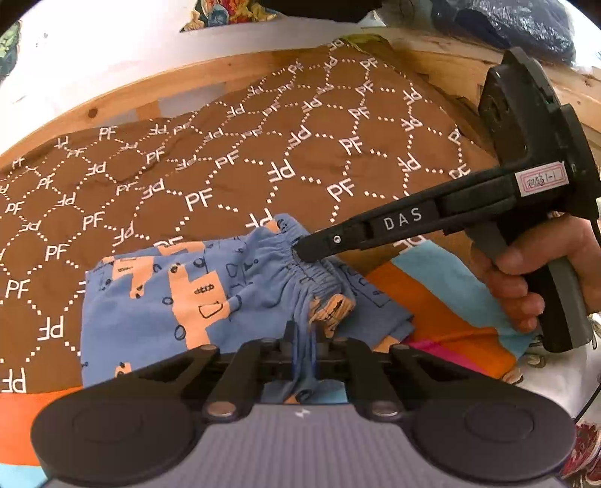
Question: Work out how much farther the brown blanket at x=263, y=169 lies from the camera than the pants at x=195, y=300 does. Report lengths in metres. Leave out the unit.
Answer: 0.158

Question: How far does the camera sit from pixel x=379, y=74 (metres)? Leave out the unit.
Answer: 0.386

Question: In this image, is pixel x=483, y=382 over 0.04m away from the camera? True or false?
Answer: true

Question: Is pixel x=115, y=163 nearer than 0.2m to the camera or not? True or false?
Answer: false

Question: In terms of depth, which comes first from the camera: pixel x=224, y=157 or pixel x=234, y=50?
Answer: pixel x=224, y=157

